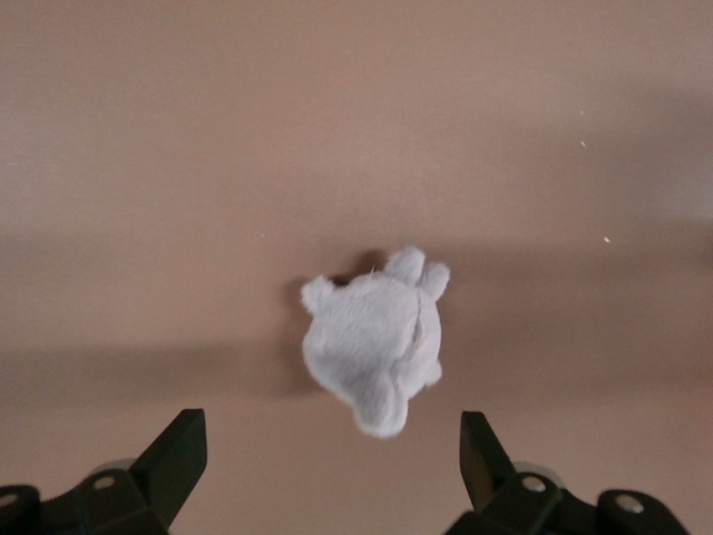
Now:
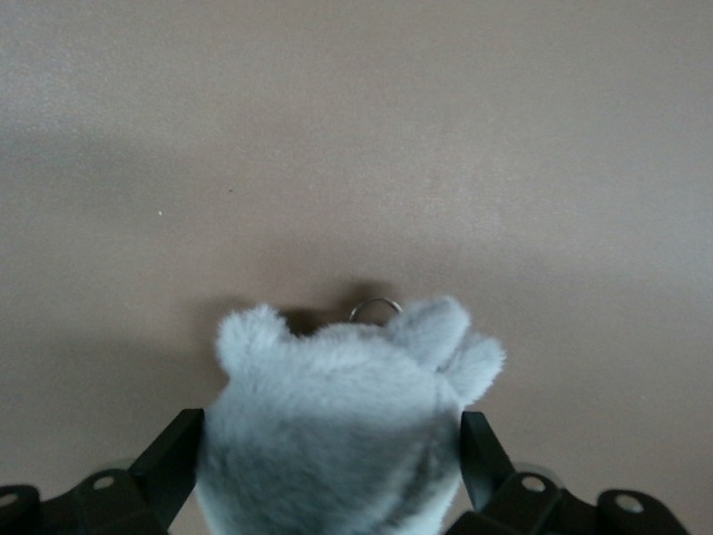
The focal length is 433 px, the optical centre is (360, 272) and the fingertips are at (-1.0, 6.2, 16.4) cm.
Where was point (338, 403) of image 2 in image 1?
[371, 308]
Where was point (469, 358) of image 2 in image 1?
[430, 275]
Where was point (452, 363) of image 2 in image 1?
[422, 280]
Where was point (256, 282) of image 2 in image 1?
[315, 263]
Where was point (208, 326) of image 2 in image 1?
[293, 294]
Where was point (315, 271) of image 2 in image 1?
[343, 251]
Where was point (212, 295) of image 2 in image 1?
[292, 277]
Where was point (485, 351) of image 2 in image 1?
[438, 270]
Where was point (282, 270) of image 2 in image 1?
[328, 253]
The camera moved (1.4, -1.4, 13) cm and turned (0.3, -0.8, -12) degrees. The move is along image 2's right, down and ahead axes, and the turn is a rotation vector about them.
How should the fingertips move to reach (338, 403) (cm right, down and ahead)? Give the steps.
In image 1: (371, 308)
Lens distortion: small
Without the rotation = (371, 308) rotated by (-0.3, 0.8, 12) degrees = (369, 312)
Shift in y = 312 - 403 = -91 px
Pixels from centre = 312 - 272 = 40 px
Depth = (focal length × move down - pixels from centre × move ahead) / shift = (433 × (-1.4) - 40 × 13) / (-91) = (-606.2 - 520) / (-91) = -1126.2 / (-91) = 12.4 cm
Right of the camera = (x - centre x) × depth / focal length = (338 - 360) × 12.4 / 433 = -0.6 cm
Down from the camera = (y - centre y) × depth / focal length = (403 - 272) × 12.4 / 433 = 3.8 cm
From the fingertips = (right, down, depth) - fingertips = (-0.6, 3.8, 12.4) - (-1.0, 6.2, 16.4) = (0.4, -2.4, -4.0) cm
Between the fingers? no
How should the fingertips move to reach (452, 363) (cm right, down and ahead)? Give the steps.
In image 1: (422, 280)
Lens distortion: small
Without the rotation = (422, 280) rotated by (-0.3, 0.8, 12) degrees = (425, 296)
Shift in y = 296 - 363 = -67 px
Pixels from centre = 296 - 272 = 24 px
Depth = (focal length × move down - pixels from centre × move ahead) / shift = (433 × (-1.4) - 24 × 13) / (-67) = (-606.2 - 312) / (-67) = -918.2 / (-67) = 13.7 cm
Right of the camera = (x - centre x) × depth / focal length = (452 - 360) × 13.7 / 433 = 2.9 cm
Down from the camera = (y - centre y) × depth / focal length = (363 - 272) × 13.7 / 433 = 2.9 cm
From the fingertips = (right, down, depth) - fingertips = (2.9, 2.9, 13.7) - (-1.0, 6.2, 16.4) = (3.9, -3.3, -2.7) cm
Between the fingers? no
